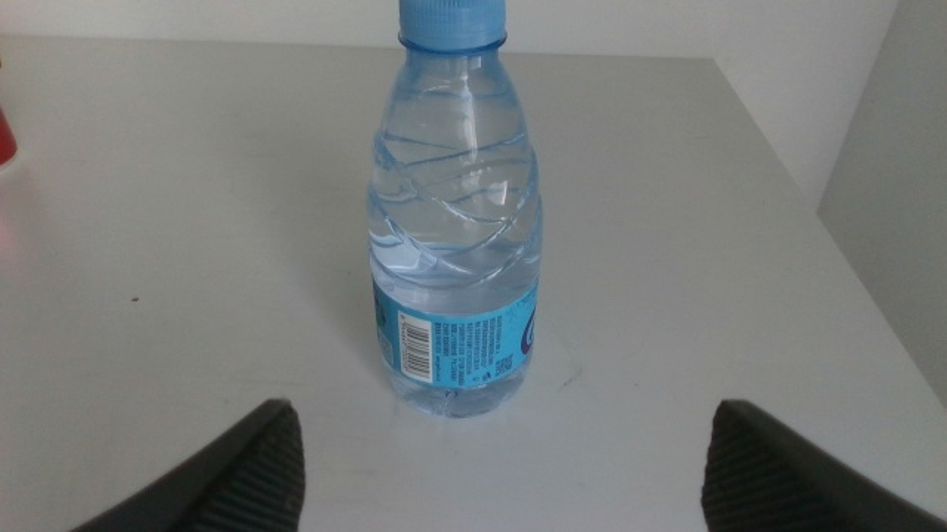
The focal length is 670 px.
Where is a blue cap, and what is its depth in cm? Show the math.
Pixel: (446, 24)
Edge pixels: (401, 25), (503, 25)
Apparent span = 503 - 401 = 102 px
Real span ≈ 3.0 cm
Depth = focal length · real span / apparent span = 670 · 3.0 / 102 = 19.7 cm
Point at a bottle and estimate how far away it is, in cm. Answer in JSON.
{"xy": [455, 206], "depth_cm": 21.8}
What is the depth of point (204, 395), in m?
0.289
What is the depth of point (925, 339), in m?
0.535
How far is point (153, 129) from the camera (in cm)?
46.8
